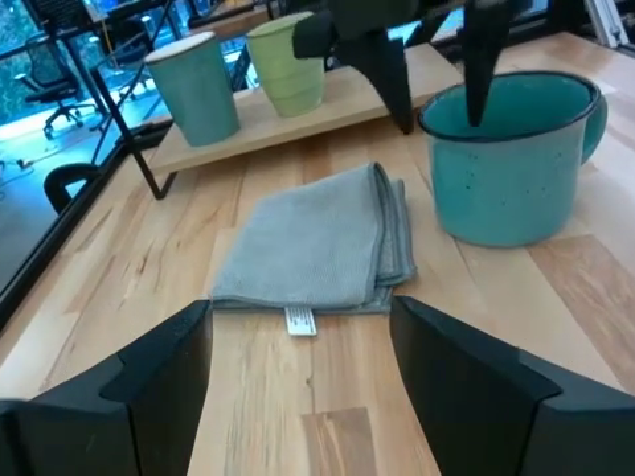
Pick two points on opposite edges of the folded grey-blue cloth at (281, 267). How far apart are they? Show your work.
Actual size ≈ 17.6 cm
Opposite edges: (212, 291), (409, 226)
Size in the image = sqrt((409 - 212)^2 + (291 - 226)^2) = 207 px
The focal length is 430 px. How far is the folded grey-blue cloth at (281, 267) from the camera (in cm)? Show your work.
Distance from the camera = focal length * actual size / size in the image = 430 * 17.6 / 207 = 36.6 cm
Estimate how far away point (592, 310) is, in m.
0.260
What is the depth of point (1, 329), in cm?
44.3
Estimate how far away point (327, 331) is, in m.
0.311
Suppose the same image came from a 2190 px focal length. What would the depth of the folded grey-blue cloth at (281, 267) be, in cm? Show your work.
Distance from the camera = focal length * actual size / size in the image = 2190 * 17.6 / 207 = 186.2 cm
